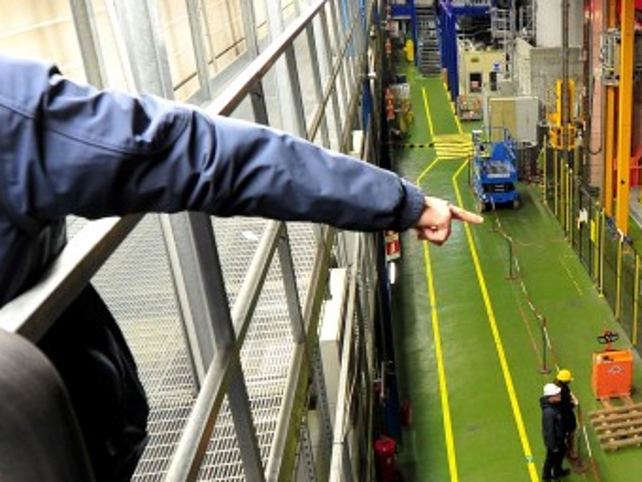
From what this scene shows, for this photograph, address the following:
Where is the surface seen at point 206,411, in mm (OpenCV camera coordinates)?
(-311, 522, 2798)

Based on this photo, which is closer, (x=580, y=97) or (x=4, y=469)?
(x=4, y=469)

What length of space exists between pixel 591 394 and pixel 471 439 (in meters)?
2.04

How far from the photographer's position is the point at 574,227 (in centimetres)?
1757

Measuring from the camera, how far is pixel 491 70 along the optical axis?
1090 inches

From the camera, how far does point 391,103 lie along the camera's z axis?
2809 cm

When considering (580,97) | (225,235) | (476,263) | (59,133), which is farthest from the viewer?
(580,97)

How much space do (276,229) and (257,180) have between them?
212 cm

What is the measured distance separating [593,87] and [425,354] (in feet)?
28.5

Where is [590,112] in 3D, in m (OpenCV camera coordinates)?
(6.43, -3.13, 19.49)

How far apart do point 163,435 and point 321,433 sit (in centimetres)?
194

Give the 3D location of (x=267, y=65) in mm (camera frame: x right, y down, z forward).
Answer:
(-184, -753, 3871)

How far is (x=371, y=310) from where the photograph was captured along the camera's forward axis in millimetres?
11567

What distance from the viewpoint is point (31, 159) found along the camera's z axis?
1.85 metres

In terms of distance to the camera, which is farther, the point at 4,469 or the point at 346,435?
the point at 346,435

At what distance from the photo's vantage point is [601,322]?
14.1 metres

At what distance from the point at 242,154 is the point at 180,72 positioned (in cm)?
700

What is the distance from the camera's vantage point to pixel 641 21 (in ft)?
57.5

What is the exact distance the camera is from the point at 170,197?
1936 mm

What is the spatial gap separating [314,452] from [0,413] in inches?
185

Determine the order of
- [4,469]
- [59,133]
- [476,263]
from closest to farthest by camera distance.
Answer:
[4,469]
[59,133]
[476,263]

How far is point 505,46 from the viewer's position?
30.1 meters
